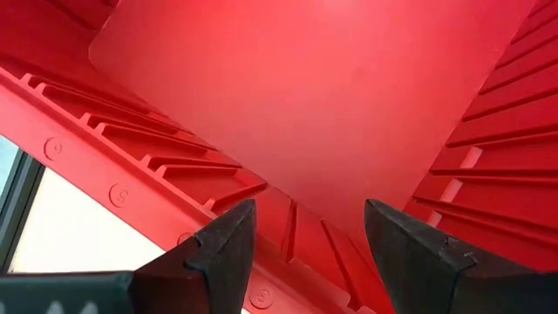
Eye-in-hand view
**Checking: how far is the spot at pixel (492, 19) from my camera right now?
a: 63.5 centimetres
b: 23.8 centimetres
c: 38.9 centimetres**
b

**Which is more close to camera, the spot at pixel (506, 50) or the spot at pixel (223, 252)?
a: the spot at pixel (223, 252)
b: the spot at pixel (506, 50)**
a

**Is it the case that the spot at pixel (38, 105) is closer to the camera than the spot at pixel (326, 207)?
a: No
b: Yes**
b

